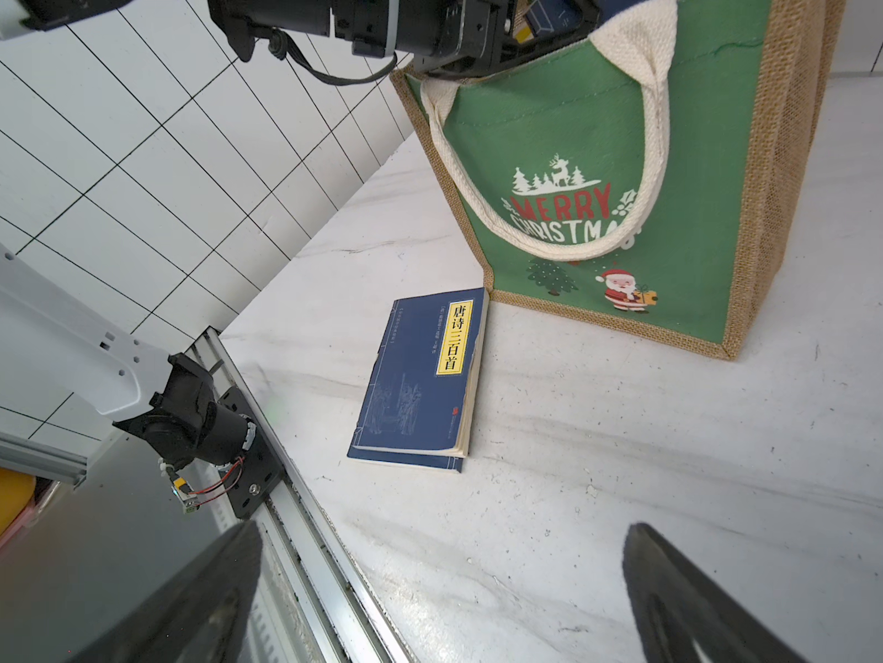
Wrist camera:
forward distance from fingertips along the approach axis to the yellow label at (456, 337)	304 mm
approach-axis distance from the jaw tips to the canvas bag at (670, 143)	179 mm
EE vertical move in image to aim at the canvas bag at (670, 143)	Up
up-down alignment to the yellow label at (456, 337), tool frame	103 mm down
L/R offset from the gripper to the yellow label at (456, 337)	14 mm right
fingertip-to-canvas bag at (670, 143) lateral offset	133 mm right
